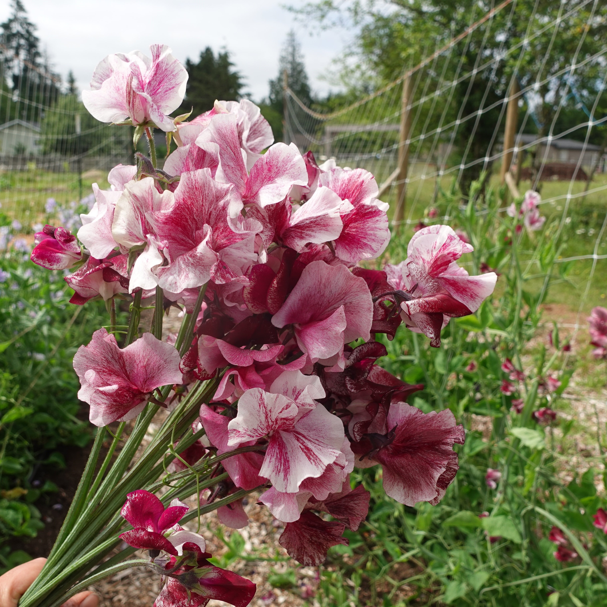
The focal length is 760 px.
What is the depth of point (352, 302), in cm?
31.9
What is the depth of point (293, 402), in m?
0.293
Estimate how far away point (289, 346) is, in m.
0.342
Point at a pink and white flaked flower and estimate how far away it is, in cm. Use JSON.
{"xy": [289, 431], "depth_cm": 30.9}
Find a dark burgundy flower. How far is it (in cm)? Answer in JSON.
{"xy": [414, 453], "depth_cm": 33.6}
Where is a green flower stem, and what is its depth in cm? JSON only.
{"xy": [127, 483], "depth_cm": 35.7}
